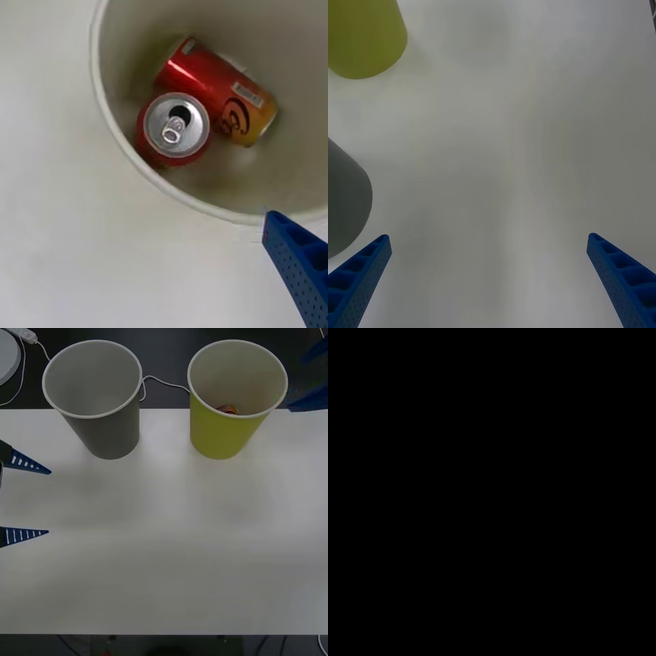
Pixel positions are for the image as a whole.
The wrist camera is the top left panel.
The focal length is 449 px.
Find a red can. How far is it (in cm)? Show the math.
Pixel: (206, 119)
Endpoints: (136, 129), (210, 129)
Span in pixels = 210 - 136 = 74 px
Real span ≈ 6.0 cm
Depth = focal length * real span / span in pixels = 449 * 6.0 / 74 = 36.4 cm
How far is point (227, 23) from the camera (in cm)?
43.2
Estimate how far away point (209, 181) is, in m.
0.450
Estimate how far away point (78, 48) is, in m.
0.539
